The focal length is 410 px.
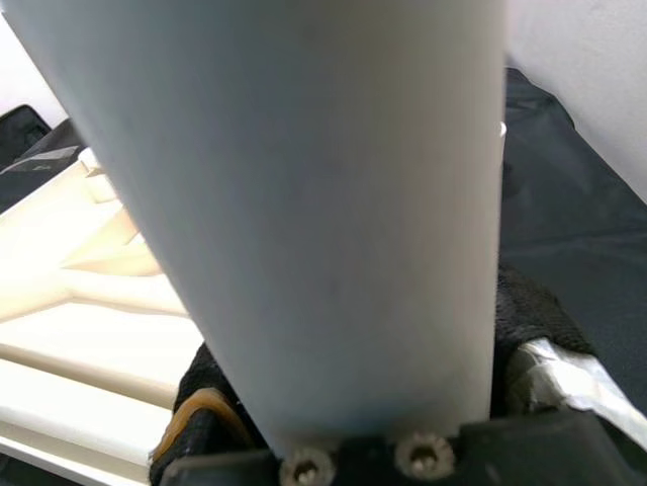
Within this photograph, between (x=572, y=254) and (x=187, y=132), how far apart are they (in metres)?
0.31

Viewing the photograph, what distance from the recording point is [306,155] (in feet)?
0.14

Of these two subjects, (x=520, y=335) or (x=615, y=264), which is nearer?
(x=520, y=335)

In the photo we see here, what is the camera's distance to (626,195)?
329 millimetres

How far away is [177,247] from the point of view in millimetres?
52

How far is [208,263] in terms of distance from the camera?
0.170 feet

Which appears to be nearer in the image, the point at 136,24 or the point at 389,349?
the point at 136,24

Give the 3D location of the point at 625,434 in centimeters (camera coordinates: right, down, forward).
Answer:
(4.5, 3.0, 6.3)

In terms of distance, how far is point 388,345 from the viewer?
58mm

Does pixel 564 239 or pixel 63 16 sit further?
pixel 564 239

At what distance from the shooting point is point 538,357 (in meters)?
0.06

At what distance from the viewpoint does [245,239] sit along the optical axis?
4.8cm

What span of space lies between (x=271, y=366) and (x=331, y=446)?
2.0cm

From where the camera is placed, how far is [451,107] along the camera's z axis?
44 mm

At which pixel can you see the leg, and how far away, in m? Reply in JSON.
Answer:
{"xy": [303, 201], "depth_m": 0.045}

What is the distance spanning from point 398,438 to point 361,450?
1.0 centimetres

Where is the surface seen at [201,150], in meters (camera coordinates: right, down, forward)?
(-0.013, -0.009, 0.042)
